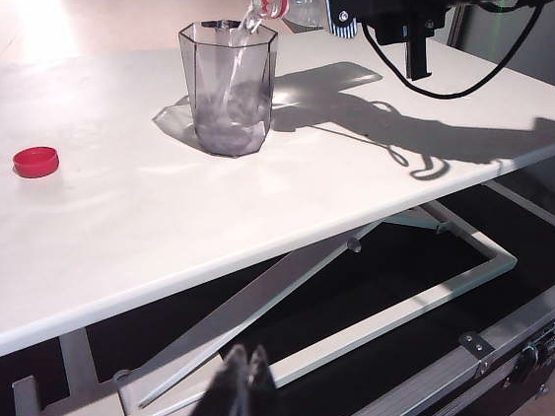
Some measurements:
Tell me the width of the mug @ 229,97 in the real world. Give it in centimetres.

7.2 cm

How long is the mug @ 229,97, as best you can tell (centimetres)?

12.0 cm

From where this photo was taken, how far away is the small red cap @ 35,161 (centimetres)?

36.2 cm

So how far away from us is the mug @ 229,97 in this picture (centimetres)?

37.1 cm

